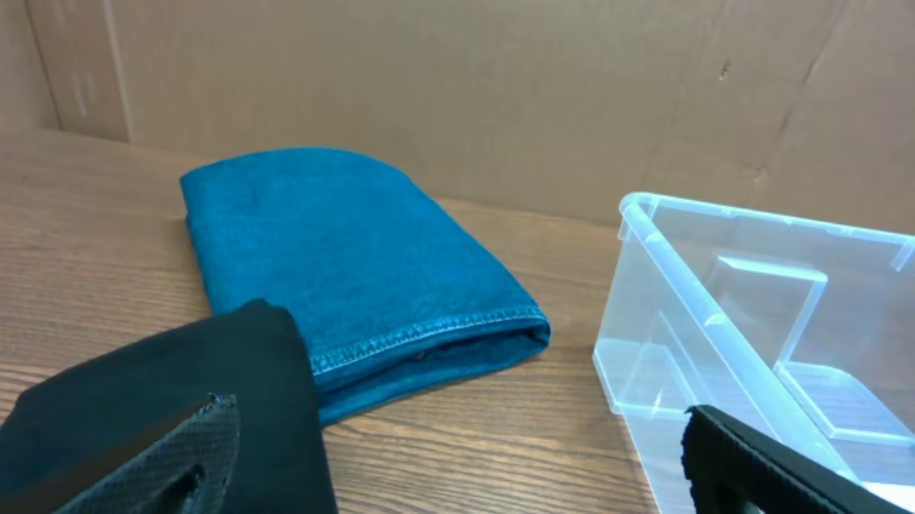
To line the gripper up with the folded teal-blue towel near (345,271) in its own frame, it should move 8 centimetres left and 9 centimetres down.
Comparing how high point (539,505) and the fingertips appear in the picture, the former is lower.
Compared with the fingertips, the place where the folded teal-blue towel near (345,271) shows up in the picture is higher.
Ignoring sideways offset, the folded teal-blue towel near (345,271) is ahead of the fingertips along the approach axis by 23 centimetres.
